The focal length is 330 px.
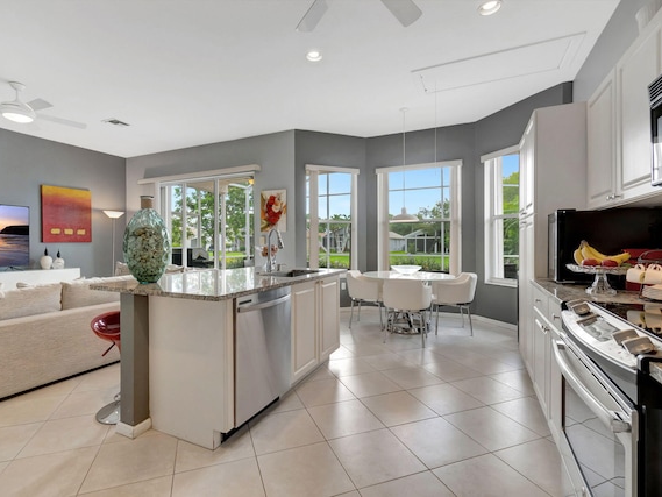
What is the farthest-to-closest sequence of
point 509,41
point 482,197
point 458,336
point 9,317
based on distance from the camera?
point 482,197, point 458,336, point 509,41, point 9,317

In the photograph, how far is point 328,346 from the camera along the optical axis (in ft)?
10.3

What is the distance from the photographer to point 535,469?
176 cm

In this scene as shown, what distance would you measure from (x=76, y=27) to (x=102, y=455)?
3129 mm

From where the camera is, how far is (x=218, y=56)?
3.11 metres

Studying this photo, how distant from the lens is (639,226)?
2306 mm

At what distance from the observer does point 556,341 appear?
64.5 inches

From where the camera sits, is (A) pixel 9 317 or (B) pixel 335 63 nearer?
(A) pixel 9 317

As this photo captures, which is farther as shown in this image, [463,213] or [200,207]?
[200,207]

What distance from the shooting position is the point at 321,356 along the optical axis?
301 cm

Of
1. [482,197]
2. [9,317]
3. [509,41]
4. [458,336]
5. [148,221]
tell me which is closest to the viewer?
[148,221]

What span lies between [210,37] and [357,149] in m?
3.19

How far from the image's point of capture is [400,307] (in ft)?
12.6

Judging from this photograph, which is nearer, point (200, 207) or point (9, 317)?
point (9, 317)

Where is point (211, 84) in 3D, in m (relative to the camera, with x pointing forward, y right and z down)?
(3.67, -1.34, -1.82)

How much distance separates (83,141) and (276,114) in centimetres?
366

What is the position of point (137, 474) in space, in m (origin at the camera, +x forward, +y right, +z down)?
(1.67, -0.98, 1.15)

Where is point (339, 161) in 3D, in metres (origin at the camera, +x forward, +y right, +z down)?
(5.49, 0.13, -1.44)

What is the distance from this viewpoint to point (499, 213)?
4.79 meters

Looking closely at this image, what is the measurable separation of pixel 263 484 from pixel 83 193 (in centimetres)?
645

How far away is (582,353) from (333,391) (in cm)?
182

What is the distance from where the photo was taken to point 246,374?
79.4 inches

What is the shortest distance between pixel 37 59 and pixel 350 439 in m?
4.25
